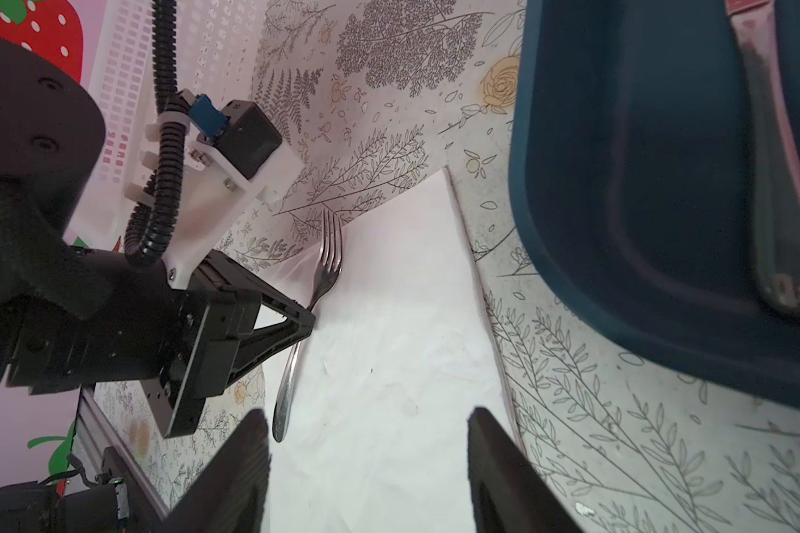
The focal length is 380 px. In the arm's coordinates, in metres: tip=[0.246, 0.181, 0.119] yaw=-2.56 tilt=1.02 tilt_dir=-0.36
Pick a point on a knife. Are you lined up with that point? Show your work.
Knife: pixel (791, 274)
Where the gripper would land if lowered straight down: (531, 389)
Error right in the image ~ 0.088 m
Error up in the image ~ 0.037 m
Image right, in the arm's axes = (cos(yaw), sin(yaw)) = (cos(-2.56), sin(-2.56)) = (-0.836, -0.549)
Image up, in the arm's axes = (-sin(yaw), cos(yaw)) = (0.549, -0.836)
Move = error right * image right + error up * image up = 0.088 * (-0.836, -0.549) + 0.037 * (0.549, -0.836) = (-0.053, -0.079) m
Goal = tip + move = (0.246, 0.181) + (-0.053, -0.079) = (0.193, 0.102) m
Length of the move = sqrt((-0.053)**2 + (-0.079)**2) = 0.095 m
Lined up (within 0.02 m)? 0.095 >= 0.02, so no
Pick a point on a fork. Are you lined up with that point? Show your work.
Fork: pixel (326, 276)
Where the gripper would land if lowered straight down: (531, 389)
Error right in the image ~ -0.134 m
Error up in the image ~ 0.060 m
Image right, in the arm's axes = (cos(yaw), sin(yaw)) = (cos(-2.56), sin(-2.56)) = (-0.836, -0.549)
Image up, in the arm's axes = (-sin(yaw), cos(yaw)) = (0.549, -0.836)
Move = error right * image right + error up * image up = -0.134 * (-0.836, -0.549) + 0.060 * (0.549, -0.836) = (0.145, 0.023) m
Goal = tip + move = (0.246, 0.181) + (0.145, 0.023) = (0.391, 0.204) m
Length of the move = sqrt(0.145**2 + 0.023**2) = 0.147 m
Lined up (within 0.02 m)? 0.147 >= 0.02, so no
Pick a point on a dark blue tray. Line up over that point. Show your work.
Dark blue tray: pixel (629, 158)
Where the gripper would land if lowered straight down: (531, 389)
Error right in the image ~ 0.054 m
Error up in the image ~ 0.084 m
Image right, in the arm's axes = (cos(yaw), sin(yaw)) = (cos(-2.56), sin(-2.56)) = (-0.836, -0.549)
Image up, in the arm's axes = (-sin(yaw), cos(yaw)) = (0.549, -0.836)
Move = error right * image right + error up * image up = 0.054 * (-0.836, -0.549) + 0.084 * (0.549, -0.836) = (0.001, -0.100) m
Goal = tip + move = (0.246, 0.181) + (0.001, -0.100) = (0.247, 0.081) m
Length of the move = sqrt(0.001**2 + (-0.100)**2) = 0.100 m
Lined up before moving (within 0.02 m)? 0.100 >= 0.02, so no
